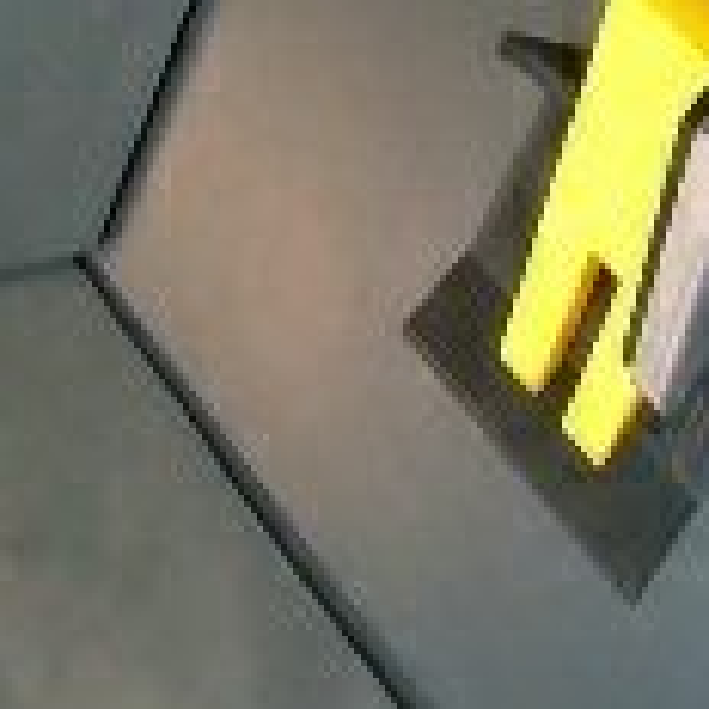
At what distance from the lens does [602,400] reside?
343 millimetres

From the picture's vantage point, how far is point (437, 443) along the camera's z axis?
42.7 cm

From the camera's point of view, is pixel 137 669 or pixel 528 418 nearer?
pixel 528 418

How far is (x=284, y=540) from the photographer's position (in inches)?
18.86

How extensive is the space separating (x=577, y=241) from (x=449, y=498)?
5.48 inches

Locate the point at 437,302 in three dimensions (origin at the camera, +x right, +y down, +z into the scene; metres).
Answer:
(0.034, -0.016, 0.391)

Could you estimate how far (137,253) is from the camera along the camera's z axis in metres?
0.507

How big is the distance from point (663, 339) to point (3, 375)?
1.421 ft

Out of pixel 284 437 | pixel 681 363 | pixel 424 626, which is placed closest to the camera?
pixel 681 363

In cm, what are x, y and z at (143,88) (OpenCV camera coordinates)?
(-10.5, -10.0, 47.7)

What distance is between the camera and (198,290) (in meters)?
0.488

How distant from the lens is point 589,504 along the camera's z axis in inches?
14.20

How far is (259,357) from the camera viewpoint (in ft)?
1.551

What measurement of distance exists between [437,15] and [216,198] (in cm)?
13.6

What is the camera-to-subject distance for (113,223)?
51.4 cm

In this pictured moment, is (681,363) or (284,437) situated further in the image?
(284,437)

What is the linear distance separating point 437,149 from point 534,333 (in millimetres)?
88

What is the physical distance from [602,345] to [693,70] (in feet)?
0.326

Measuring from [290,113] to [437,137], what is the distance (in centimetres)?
7.7

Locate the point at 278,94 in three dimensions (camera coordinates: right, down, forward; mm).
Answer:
(-36, -92, 449)

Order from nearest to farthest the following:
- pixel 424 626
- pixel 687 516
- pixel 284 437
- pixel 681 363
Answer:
pixel 681 363, pixel 687 516, pixel 424 626, pixel 284 437

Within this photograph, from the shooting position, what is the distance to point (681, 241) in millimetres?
122

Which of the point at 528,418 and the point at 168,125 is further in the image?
the point at 168,125
